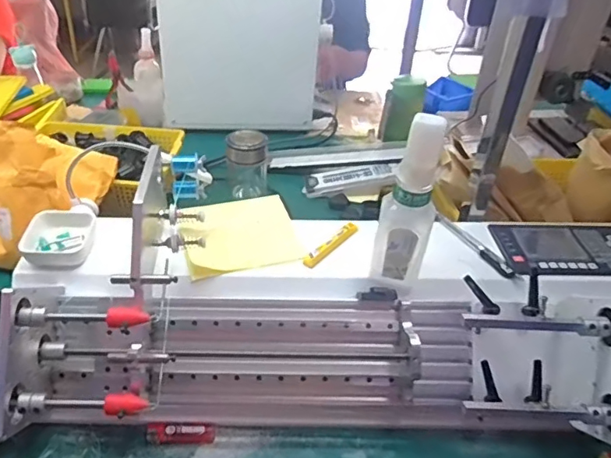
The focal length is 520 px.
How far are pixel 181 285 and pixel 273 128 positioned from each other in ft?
2.220

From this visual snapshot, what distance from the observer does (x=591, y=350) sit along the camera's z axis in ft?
1.866

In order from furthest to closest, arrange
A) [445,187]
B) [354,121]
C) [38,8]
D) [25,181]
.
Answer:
1. [38,8]
2. [354,121]
3. [445,187]
4. [25,181]

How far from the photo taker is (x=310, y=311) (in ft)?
2.007

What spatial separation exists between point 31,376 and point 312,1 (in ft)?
2.872

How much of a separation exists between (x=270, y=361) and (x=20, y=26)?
155.3 cm

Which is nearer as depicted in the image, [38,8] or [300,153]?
[300,153]

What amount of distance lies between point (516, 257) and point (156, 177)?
1.492 ft

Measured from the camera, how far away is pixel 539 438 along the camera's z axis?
2.088 feet

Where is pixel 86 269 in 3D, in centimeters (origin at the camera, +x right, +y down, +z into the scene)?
(-27.2, 5.0, 62.0)

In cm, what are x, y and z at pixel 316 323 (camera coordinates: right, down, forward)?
(1.0, 10.8, 61.0)

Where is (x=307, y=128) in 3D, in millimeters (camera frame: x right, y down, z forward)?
(1, -237, 1218)

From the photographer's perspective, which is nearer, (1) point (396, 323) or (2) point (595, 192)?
(1) point (396, 323)

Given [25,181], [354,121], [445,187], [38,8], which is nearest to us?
[25,181]

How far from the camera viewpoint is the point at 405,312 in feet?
2.017

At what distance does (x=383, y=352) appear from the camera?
0.614m

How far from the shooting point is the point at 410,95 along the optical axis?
103.7 centimetres

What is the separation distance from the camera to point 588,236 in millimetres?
724

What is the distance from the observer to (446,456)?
2.021 feet

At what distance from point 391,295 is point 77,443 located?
399mm

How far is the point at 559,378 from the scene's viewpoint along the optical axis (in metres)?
0.594

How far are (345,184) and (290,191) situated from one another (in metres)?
0.107

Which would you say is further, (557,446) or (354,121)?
(354,121)
